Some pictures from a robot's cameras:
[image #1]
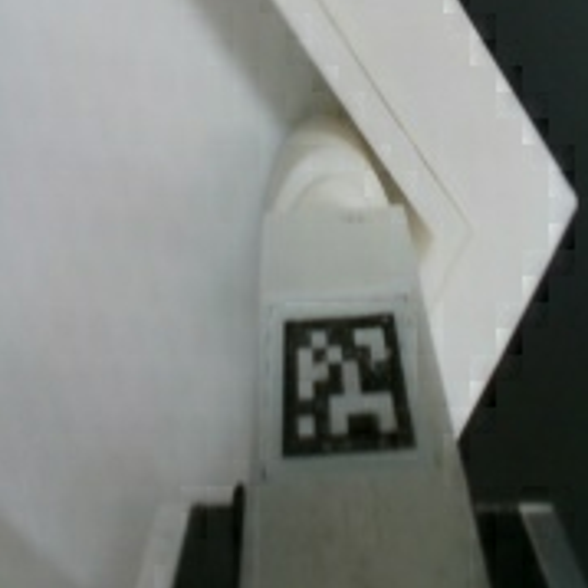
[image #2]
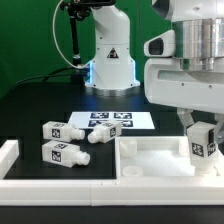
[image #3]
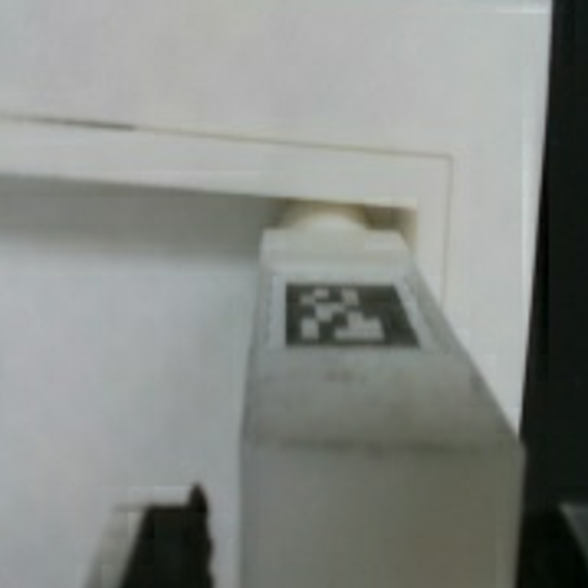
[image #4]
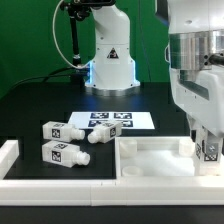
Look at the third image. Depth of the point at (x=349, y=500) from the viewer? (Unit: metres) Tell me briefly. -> Roughly 0.064 m.
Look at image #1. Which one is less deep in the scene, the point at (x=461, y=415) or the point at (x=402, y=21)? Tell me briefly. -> Looks like the point at (x=402, y=21).
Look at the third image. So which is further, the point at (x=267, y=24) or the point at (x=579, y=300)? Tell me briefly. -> The point at (x=579, y=300).
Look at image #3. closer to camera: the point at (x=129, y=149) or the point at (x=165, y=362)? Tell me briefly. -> Should be the point at (x=129, y=149).
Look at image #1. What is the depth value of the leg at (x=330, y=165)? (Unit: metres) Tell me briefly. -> Around 0.124 m.
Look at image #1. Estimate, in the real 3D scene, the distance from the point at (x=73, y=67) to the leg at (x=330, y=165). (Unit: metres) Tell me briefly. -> Roughly 0.073 m in a straight line.
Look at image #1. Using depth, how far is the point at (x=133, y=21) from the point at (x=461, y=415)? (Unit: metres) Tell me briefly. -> 0.107 m
